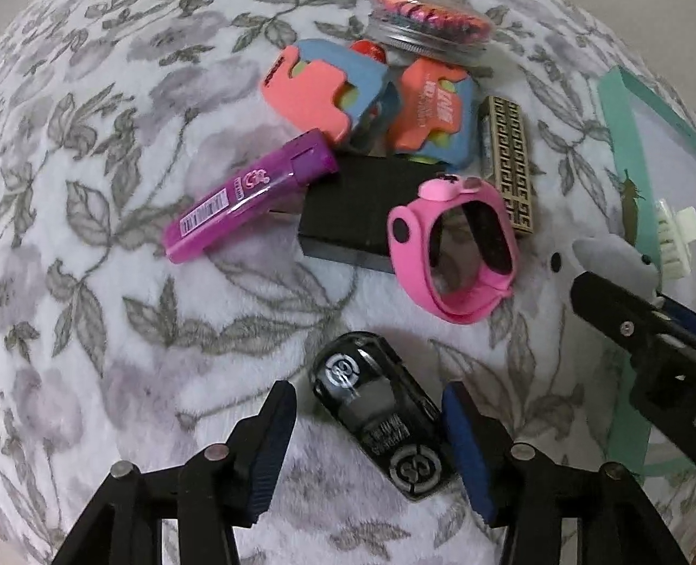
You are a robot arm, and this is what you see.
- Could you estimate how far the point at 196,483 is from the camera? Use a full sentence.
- The distance between the lens and the point at 196,483 is 6cm.
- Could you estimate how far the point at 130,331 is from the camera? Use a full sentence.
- The distance between the lens and the point at 130,331 is 12cm.
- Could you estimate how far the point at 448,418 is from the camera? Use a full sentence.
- The distance between the lens and the point at 448,418 is 11cm.
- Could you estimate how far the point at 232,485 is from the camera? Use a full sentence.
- The distance between the lens and the point at 232,485 is 7cm.
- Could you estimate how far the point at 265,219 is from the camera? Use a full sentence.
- The distance between the lens and the point at 265,219 is 14cm.
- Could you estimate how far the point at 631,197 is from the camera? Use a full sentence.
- The distance between the lens and the point at 631,197 is 15cm.
